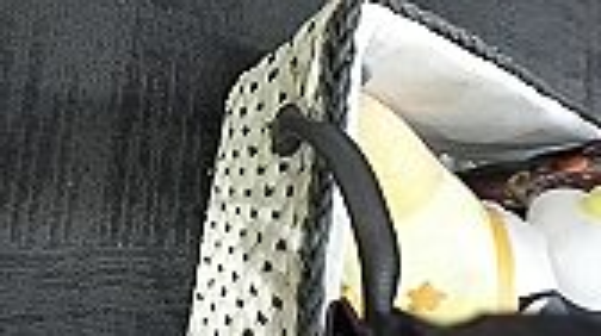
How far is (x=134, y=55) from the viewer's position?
0.265 m

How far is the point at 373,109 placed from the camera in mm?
229

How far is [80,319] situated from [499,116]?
14.91 inches

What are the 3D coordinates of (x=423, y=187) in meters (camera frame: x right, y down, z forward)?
(0.087, 0.007, 0.218)

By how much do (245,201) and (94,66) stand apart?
166mm

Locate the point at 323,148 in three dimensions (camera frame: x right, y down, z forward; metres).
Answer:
(0.011, -0.011, 0.124)

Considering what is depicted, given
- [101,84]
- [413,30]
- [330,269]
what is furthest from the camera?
[101,84]

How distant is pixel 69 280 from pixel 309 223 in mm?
205

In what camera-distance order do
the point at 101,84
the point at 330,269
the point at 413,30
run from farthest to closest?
the point at 101,84 → the point at 413,30 → the point at 330,269

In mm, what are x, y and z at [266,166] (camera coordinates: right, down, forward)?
(-19, -7, 200)

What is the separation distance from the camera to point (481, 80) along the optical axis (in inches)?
9.00

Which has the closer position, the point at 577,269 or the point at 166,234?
the point at 577,269

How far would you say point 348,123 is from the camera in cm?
15.1

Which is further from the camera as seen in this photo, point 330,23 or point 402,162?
point 402,162

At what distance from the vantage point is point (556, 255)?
206 millimetres

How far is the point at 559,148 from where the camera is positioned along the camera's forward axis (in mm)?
322

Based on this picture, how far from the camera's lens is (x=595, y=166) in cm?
28.8

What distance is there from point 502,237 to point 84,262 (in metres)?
0.306

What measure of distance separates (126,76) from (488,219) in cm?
30.1

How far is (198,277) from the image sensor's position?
10.36 inches

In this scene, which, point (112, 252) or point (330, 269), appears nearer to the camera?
point (330, 269)

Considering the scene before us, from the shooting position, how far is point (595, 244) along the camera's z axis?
0.637 feet
